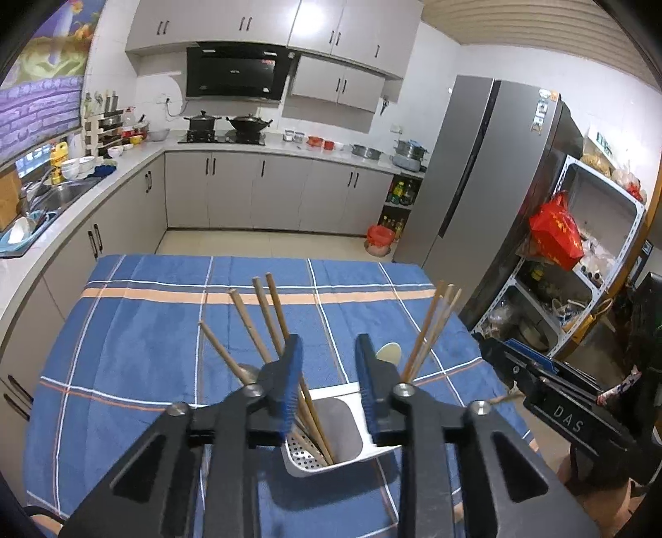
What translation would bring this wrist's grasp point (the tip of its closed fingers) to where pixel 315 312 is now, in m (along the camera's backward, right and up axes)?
(-0.328, -0.025, -0.031)

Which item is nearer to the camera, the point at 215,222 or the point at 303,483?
the point at 303,483

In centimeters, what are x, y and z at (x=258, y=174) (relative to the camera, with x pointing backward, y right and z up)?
(-183.8, -56.3, 80.3)

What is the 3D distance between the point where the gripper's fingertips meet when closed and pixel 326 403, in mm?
138

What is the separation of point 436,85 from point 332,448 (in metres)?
3.24

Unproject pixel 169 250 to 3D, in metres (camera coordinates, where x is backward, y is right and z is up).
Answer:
(-1.683, -1.238, 0.199)

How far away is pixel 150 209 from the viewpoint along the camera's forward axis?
1391 mm

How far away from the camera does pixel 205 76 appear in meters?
1.44

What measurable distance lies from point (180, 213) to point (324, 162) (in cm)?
127.9

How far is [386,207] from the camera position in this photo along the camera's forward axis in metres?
2.45

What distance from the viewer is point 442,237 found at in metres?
1.66

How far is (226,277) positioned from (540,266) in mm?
1787

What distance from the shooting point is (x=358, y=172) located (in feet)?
6.79

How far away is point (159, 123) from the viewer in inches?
65.19

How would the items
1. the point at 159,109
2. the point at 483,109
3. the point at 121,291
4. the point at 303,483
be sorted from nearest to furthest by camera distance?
1. the point at 303,483
2. the point at 121,291
3. the point at 483,109
4. the point at 159,109

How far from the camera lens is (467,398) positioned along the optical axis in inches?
14.20

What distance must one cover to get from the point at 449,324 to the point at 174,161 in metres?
2.03

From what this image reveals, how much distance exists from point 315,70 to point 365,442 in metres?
2.33

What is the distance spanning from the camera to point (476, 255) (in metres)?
1.38

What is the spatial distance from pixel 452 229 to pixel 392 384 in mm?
1727

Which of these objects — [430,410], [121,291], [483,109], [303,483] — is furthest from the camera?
[483,109]

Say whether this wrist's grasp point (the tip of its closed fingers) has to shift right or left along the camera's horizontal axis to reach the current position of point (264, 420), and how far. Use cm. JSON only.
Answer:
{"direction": "left", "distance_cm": 1.9}

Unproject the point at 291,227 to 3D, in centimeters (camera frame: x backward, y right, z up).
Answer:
(-224.1, -34.8, 43.5)

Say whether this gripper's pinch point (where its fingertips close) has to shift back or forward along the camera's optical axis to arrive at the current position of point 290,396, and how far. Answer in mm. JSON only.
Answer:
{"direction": "back", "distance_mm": 54}

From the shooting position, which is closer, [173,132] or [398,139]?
[173,132]

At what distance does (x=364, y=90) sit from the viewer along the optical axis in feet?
5.95

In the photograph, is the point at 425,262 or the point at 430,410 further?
the point at 425,262
